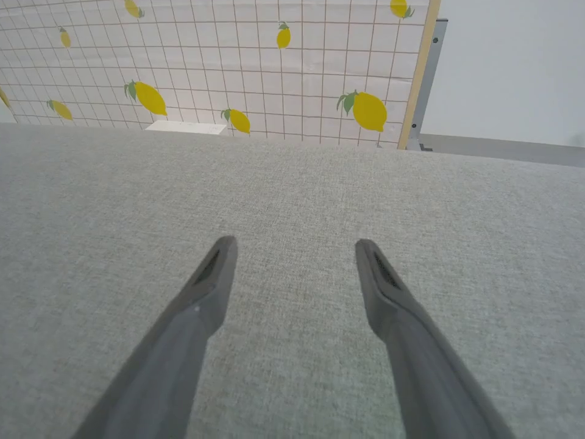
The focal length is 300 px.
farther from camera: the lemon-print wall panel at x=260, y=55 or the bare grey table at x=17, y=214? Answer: the lemon-print wall panel
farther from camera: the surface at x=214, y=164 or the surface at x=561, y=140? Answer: the surface at x=561, y=140
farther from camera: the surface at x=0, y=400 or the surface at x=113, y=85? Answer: the surface at x=113, y=85
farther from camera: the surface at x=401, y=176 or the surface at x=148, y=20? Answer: the surface at x=148, y=20
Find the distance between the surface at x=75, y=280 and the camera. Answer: around 14.0 centimetres
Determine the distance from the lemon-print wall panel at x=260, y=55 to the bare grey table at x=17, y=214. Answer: around 62.4 centimetres
